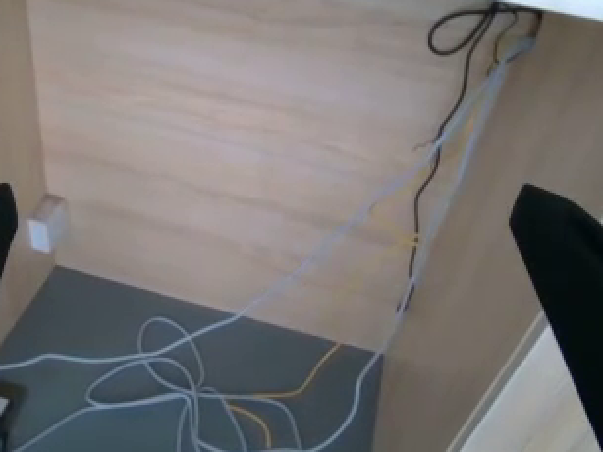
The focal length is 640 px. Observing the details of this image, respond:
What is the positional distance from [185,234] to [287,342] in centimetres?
29.5

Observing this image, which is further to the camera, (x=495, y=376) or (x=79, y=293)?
(x=79, y=293)

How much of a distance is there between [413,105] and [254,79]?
0.767 ft

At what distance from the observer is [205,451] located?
43.74 inches

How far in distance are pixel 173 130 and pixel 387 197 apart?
0.364m

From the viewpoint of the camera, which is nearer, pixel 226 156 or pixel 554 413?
pixel 554 413

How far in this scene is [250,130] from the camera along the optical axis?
1.019 meters

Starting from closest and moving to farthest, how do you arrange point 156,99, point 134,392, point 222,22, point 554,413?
point 554,413
point 222,22
point 156,99
point 134,392

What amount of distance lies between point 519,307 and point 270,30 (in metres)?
0.501

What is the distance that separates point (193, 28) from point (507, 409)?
63.9cm

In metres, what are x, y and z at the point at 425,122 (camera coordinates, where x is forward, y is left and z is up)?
(0.969, -0.176, 0.149)

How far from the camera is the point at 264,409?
3.856 ft

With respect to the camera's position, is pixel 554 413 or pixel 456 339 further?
pixel 456 339

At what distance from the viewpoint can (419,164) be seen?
1015mm

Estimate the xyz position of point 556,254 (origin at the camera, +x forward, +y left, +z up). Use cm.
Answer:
(12.2, -4.5, -0.5)

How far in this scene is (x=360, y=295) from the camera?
1.228m

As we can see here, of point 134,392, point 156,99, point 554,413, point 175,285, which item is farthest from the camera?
point 175,285

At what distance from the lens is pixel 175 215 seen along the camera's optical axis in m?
1.163

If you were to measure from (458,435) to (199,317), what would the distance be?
669 mm

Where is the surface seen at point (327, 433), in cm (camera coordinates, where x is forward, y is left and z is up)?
(116.1, -4.2, -37.1)

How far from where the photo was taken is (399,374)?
109.2 centimetres

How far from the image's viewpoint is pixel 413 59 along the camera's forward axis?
0.910 metres

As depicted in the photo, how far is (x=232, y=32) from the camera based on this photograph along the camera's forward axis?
0.915 m
